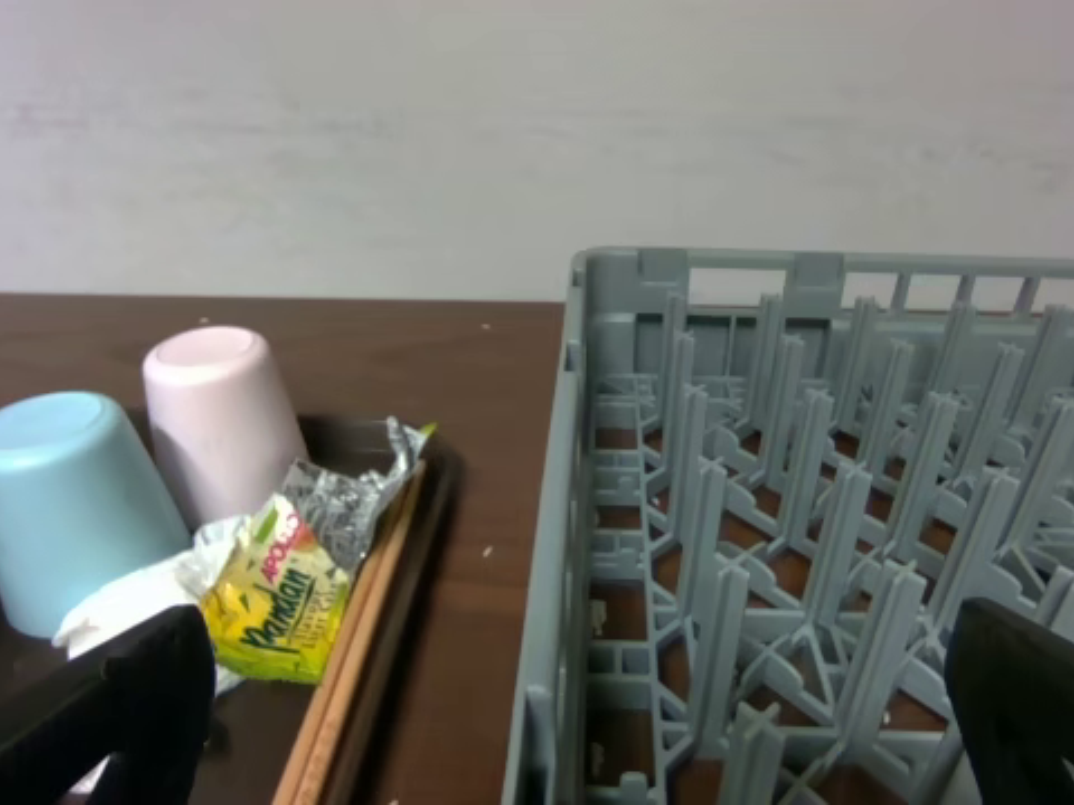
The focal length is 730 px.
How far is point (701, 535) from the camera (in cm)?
27.3
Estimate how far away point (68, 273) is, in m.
0.610
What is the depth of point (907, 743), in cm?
24.2
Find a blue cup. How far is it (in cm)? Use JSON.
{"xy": [77, 515], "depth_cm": 27.8}
